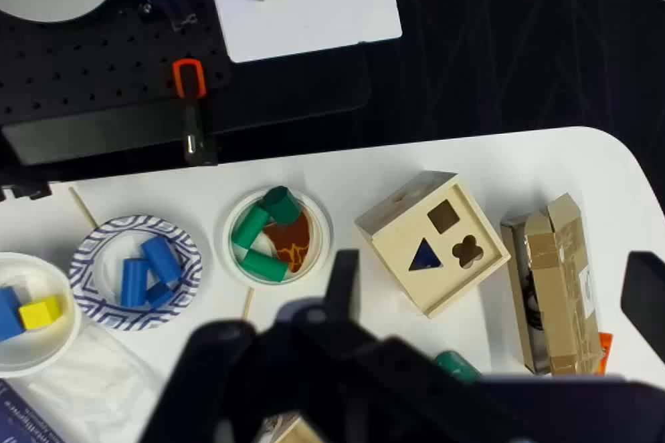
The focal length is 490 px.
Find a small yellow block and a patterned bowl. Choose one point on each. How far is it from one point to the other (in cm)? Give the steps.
Small yellow block: pixel (42, 312), depth: about 63.3 cm
Patterned bowl: pixel (110, 245), depth: about 66.5 cm
Difference across the image: about 10.9 cm
Depth difference = 66.5 - 63.3 = 3.2 cm
Total distance = sqrt(difference across the image^2 + depth difference^2) = sqrt(10.9^2 + 3.2^2) = 11.4 cm
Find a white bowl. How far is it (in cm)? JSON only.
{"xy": [12, 359], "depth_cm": 62.0}
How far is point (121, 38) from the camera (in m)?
0.532
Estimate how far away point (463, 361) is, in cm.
80.7
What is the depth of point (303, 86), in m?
0.591
